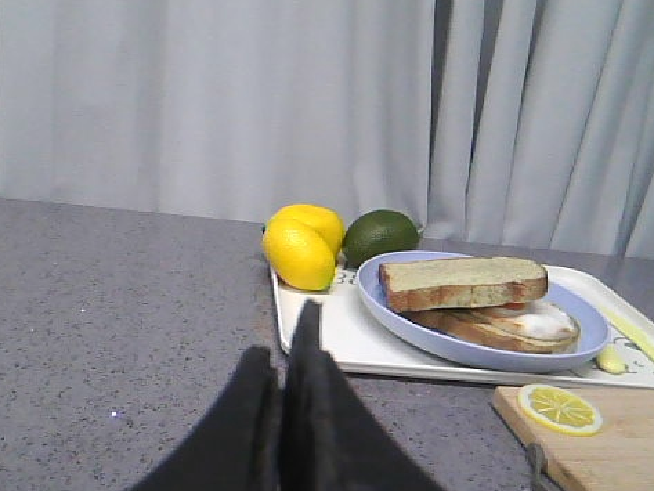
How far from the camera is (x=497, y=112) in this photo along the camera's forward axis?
0.845 metres

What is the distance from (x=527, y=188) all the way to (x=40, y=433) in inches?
26.60

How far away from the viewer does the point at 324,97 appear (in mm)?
802

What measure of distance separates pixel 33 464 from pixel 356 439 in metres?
0.353

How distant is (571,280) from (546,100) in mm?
224

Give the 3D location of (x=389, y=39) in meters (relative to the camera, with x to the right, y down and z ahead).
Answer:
(0.071, -0.237, 0.787)

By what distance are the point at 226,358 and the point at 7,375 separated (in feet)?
0.506

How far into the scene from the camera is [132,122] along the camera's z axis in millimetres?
771

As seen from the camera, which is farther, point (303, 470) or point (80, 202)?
point (80, 202)

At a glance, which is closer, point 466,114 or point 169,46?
point 169,46

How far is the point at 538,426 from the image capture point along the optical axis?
0.470 meters

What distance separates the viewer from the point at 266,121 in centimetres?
80.2

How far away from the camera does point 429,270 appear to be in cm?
63.2

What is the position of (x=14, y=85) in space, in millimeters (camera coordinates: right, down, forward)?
(-341, -175, 728)

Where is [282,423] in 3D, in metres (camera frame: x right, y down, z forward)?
(-0.007, 0.029, 0.111)

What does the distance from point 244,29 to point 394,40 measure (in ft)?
0.571

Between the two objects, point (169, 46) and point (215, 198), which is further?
point (215, 198)

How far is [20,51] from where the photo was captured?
28.18 inches

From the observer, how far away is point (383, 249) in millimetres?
710

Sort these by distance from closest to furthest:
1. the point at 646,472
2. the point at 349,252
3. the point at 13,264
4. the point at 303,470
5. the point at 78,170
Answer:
1. the point at 303,470
2. the point at 646,472
3. the point at 13,264
4. the point at 349,252
5. the point at 78,170

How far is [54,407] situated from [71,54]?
1.452ft

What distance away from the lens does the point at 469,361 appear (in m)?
0.540

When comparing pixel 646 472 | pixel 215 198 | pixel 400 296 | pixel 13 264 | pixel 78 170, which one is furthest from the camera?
pixel 215 198
